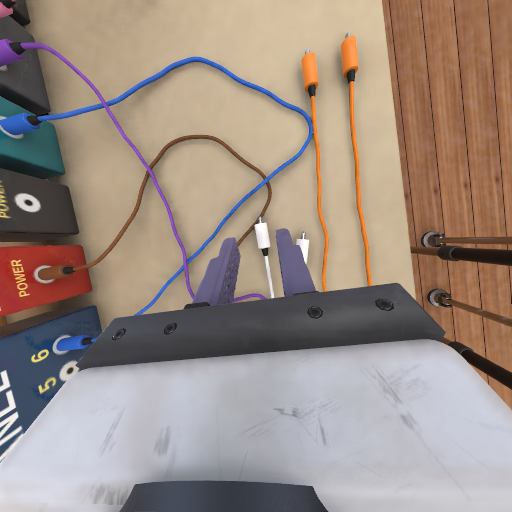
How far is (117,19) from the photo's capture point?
229 mm

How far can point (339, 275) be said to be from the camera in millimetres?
224

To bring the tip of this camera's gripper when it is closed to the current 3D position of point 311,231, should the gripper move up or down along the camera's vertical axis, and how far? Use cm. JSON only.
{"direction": "up", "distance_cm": 2.0}

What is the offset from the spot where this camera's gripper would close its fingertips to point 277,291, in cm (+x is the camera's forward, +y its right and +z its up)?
(8.2, 2.7, -5.7)

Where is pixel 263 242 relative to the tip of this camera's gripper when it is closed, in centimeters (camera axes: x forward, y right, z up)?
(6.4, 0.8, 0.6)

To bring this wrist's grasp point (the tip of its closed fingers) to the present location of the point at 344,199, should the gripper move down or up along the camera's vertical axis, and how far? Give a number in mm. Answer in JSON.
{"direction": "up", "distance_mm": 57}

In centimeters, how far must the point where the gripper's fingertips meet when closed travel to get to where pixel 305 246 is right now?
8.2

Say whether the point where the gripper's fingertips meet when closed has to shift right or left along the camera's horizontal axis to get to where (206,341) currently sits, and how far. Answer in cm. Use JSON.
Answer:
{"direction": "left", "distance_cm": 1.7}

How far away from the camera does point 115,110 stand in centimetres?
23.9

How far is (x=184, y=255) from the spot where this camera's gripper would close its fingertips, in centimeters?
12.6

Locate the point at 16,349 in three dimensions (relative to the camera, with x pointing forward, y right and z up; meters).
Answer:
(0.183, -0.243, -0.095)

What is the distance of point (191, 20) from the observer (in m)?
0.22

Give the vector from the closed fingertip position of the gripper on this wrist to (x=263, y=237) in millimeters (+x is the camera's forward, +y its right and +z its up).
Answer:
(64, 8, 12)

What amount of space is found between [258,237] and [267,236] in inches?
0.43

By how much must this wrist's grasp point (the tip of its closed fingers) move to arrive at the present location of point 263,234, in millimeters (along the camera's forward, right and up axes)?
(63, 8, 15)

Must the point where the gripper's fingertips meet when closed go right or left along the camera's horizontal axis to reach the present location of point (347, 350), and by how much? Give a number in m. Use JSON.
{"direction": "right", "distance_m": 0.022}

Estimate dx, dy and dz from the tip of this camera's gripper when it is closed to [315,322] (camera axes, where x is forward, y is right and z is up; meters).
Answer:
(-0.098, 0.017, -0.031)

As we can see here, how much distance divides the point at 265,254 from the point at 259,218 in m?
0.04

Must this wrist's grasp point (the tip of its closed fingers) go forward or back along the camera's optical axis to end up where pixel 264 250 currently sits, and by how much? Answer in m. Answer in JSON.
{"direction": "forward", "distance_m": 0.068}

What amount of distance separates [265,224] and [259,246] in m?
0.03
